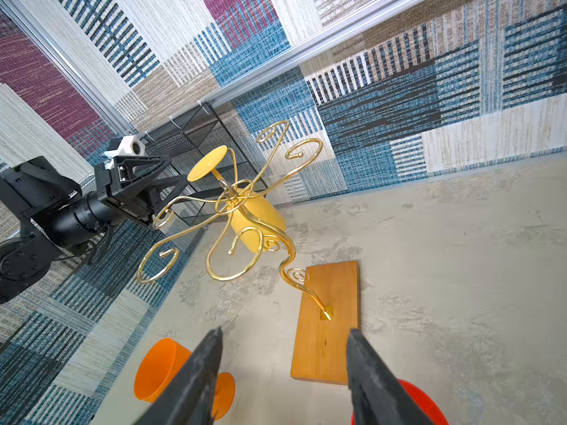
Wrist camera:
1. how far away is the surface at (409, 48) from the surface at (405, 333)
Use centimeters. Number only.
49.4
2. Is the gap between the camera and the surface at (40, 128) smaller than 100 centimeters?
yes
3. From the camera's point of view, which is nearer: the surface at (303, 60) or the surface at (84, 336)?
surface at (303, 60)
